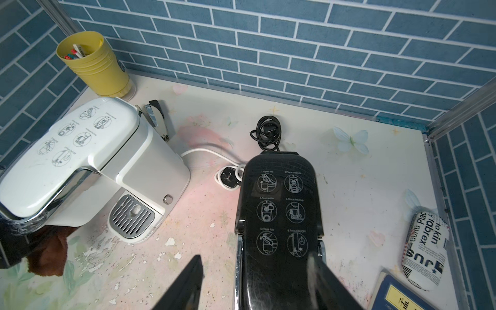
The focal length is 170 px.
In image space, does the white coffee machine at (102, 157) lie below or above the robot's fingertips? Above.
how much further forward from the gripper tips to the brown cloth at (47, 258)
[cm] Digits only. 11
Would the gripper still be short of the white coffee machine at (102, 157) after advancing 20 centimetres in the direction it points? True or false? False.
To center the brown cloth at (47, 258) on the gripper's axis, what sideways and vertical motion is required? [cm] 32 to the left; 16 down
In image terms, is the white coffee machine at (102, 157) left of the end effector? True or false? True.
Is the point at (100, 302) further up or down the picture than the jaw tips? Down.
